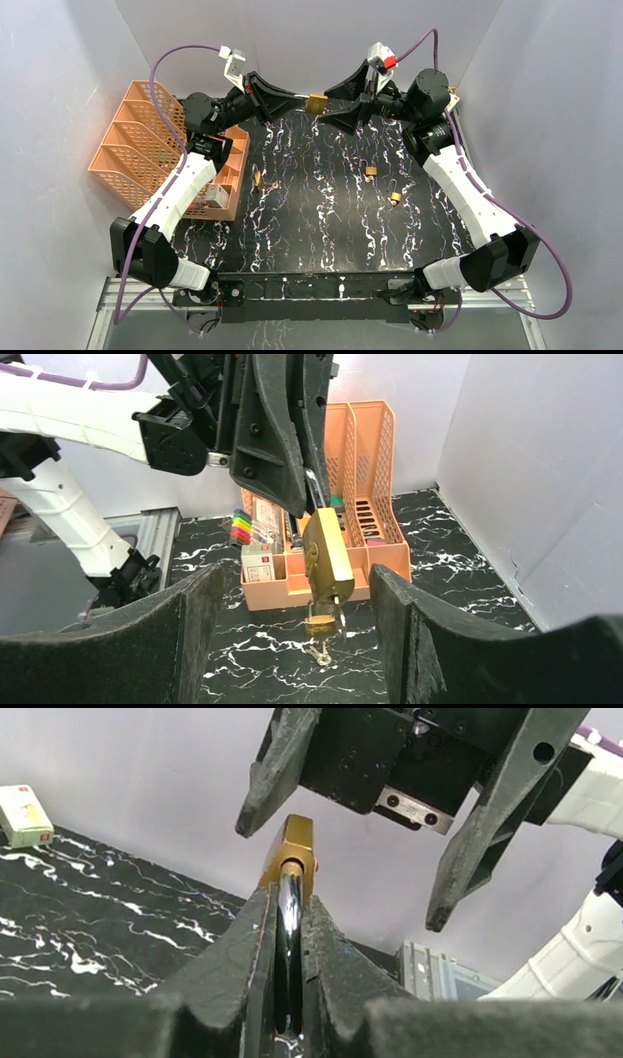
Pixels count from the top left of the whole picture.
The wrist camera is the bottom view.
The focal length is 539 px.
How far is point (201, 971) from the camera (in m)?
0.090
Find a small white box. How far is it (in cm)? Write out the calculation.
Location: (21, 813)
Opposite edges: (0, 826), (41, 806)
Size in the image = √((41 - 0)² + (826 - 806)²) = 46 px
True size ≈ 6.3 cm
Distance = focal length · true size / size in the image = 539 · 6.3 / 46 = 73.8 cm
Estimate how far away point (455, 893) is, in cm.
18.0
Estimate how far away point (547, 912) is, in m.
0.842
